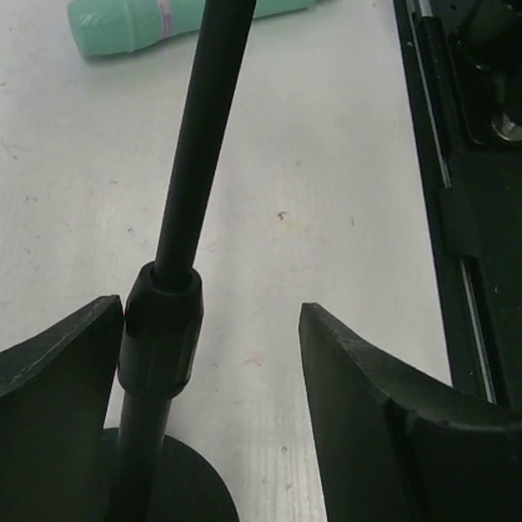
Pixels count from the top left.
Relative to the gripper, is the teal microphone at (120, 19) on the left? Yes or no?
yes
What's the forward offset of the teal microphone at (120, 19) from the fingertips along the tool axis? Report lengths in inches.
10.4 inches
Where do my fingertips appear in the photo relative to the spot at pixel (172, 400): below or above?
above
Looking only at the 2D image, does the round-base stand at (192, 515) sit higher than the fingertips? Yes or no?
no
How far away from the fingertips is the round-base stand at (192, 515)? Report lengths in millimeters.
135 millimeters
